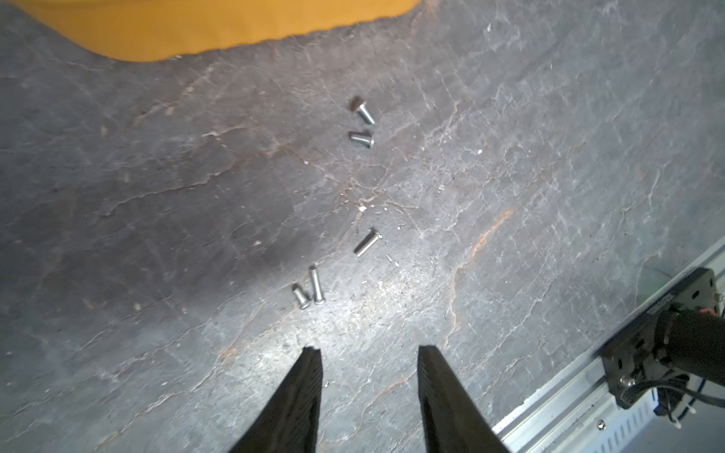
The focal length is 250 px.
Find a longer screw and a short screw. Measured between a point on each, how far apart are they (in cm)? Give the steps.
Longer screw: at (313, 269), depth ≈ 16.9 cm
Short screw: at (358, 107), depth ≈ 17.3 cm
Gap across the image ≈ 10.7 cm
Depth gap = 17.3 - 16.9 = 0.4 cm
Straight-line distance = sqrt(gap across the image^2 + depth gap^2) = sqrt(10.7^2 + 0.4^2) = 10.7 cm
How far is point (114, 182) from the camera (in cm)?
13.7
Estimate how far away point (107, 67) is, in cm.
13.4
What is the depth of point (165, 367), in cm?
14.8
